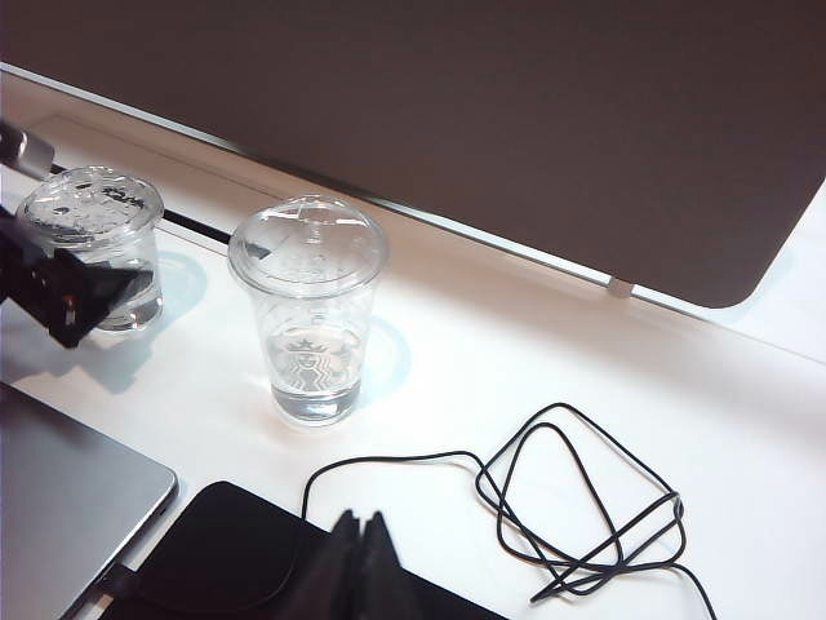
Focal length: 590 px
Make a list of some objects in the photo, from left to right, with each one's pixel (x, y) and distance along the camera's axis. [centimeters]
1. silver laptop: [74, 496]; 36.0 cm
2. black cable: [178, 218]; 60.1 cm
3. black mat: [230, 547]; 36.2 cm
4. clear plastic cup: [309, 266]; 35.1 cm
5. black cable: [608, 559]; 38.2 cm
6. black monitor: [670, 147]; 45.0 cm

